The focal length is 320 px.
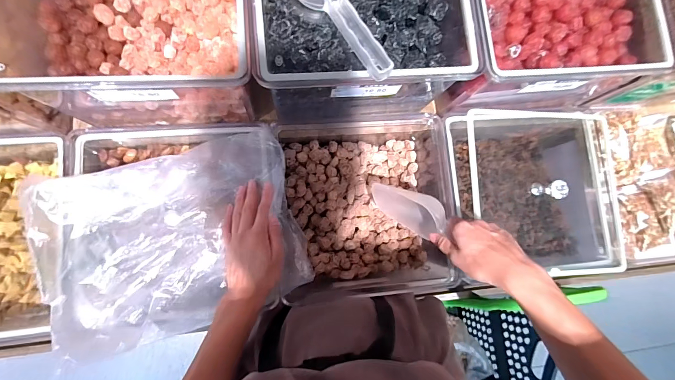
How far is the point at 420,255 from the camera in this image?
2.053 ft

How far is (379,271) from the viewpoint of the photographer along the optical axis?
62.7 centimetres

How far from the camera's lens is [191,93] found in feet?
1.531

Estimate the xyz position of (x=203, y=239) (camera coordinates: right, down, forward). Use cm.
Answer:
(-20.5, 7.5, 49.0)

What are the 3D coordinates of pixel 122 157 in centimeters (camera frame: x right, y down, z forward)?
(-37.2, -5.6, 55.3)

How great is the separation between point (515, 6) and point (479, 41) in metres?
0.129

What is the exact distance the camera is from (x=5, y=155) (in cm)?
54.9

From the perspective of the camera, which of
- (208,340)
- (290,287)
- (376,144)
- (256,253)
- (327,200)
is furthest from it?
(376,144)

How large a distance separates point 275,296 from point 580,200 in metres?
0.657

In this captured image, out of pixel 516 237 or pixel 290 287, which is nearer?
pixel 290 287

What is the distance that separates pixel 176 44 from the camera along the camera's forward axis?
47.8 cm

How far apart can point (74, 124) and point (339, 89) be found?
1.482 ft

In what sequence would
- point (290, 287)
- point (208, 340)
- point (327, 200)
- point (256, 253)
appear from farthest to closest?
point (327, 200)
point (290, 287)
point (256, 253)
point (208, 340)

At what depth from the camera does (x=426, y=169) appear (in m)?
0.651

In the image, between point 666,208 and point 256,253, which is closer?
point 256,253

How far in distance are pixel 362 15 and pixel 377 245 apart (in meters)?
0.417

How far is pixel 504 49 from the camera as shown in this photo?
474 millimetres

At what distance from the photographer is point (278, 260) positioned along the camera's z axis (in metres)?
0.459

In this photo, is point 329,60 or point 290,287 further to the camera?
point 290,287

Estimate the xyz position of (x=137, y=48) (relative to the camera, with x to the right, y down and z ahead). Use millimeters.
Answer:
(-295, -209, 471)

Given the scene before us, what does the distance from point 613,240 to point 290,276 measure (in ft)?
1.890

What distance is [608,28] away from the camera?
19.70 inches

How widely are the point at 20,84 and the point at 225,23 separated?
26.0 centimetres
